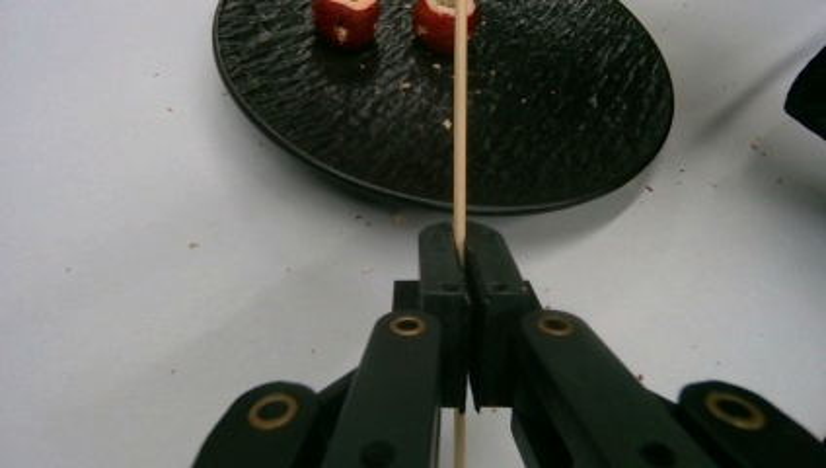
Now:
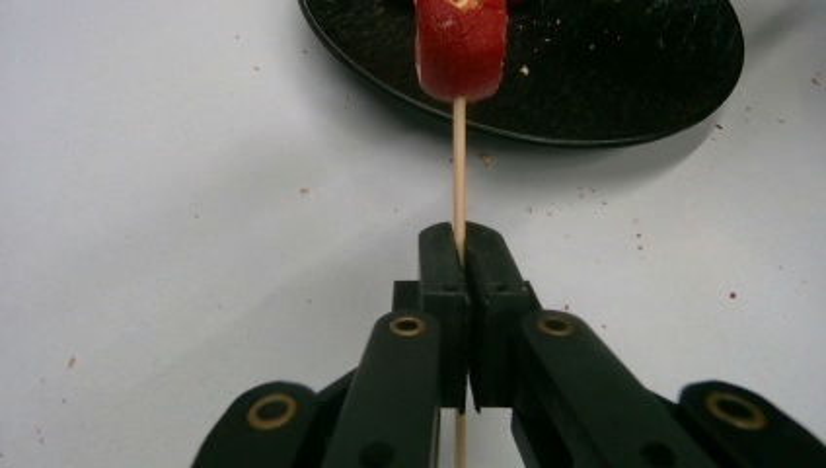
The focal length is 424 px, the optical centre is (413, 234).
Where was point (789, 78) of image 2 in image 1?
[727, 141]
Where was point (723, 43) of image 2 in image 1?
[654, 105]
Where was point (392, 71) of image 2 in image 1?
[299, 122]
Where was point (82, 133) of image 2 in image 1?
out of view
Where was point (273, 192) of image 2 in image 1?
[160, 245]
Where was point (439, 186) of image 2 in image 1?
[340, 245]
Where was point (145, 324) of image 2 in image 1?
out of view
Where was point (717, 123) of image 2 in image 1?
[648, 185]
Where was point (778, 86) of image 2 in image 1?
[715, 148]
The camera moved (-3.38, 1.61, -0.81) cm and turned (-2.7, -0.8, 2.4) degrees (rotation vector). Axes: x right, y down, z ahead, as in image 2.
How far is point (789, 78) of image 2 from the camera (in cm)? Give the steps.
Match in image 1: (727, 141)
Lens distortion: small
Corrected for the turn = (727, 141) rotated by (2.7, 0.8, -2.4) degrees = (736, 105)
Shift in x = 736 - 789 = -53 px
Pixels from centre = 736 - 413 = 323 px
Depth = (focal length · move right - pixels from centre · move ahead) / shift = (424 · (-3.38) - 323 · (-0.81)) / (-53) = (-1433.12 - (-261.63)) / (-53) = -1171.49 / (-53) = 22.1 cm
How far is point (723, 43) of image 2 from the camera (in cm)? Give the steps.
Match in image 1: (654, 105)
Lens distortion: small
Corrected for the turn = (654, 105) rotated by (2.7, 0.8, -2.4) degrees = (660, 71)
Shift in x = 660 - 723 = -63 px
Pixels from centre = 660 - 413 = 247 px
Depth = (focal length · move right - pixels from centre · move ahead) / shift = (424 · (-3.38) - 247 · (-0.81)) / (-63) = (-1433.12 - (-200.07)) / (-63) = -1233.05 / (-63) = 19.6 cm
